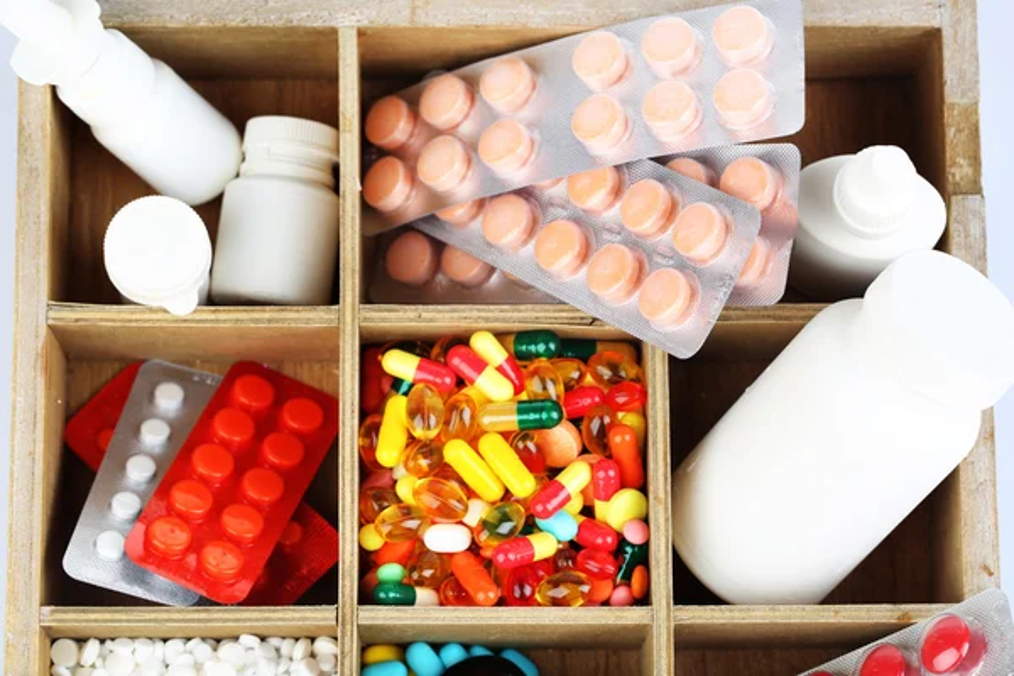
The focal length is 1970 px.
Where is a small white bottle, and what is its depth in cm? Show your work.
Position in the image: (279, 217)
Edges: (264, 303), (298, 119)
Size in the image = √((298 - 264)² + (303 - 119)²) = 187 px
Actual size ≈ 4.9 cm
Distance from the camera = focal length · actual size / size in the image = 1970 · 4.9 / 187 = 51.6 cm
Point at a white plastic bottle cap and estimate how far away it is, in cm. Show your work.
Position in the image: (159, 254)
Edges: (130, 203), (191, 311)
Size in the image = √((191 - 130)² + (311 - 203)²) = 124 px
Actual size ≈ 3.0 cm
Distance from the camera = focal length · actual size / size in the image = 1970 · 3.0 / 124 = 47.7 cm
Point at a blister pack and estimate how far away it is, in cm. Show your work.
Position in the image: (621, 249)
Edges: (418, 222), (742, 266)
Size in the image = √((742 - 418)² + (266 - 222)²) = 327 px
Actual size ≈ 8.4 cm
Distance from the camera = focal length · actual size / size in the image = 1970 · 8.4 / 327 = 50.6 cm
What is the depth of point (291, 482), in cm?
52.0
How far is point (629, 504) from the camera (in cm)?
50.7
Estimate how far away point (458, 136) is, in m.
0.524
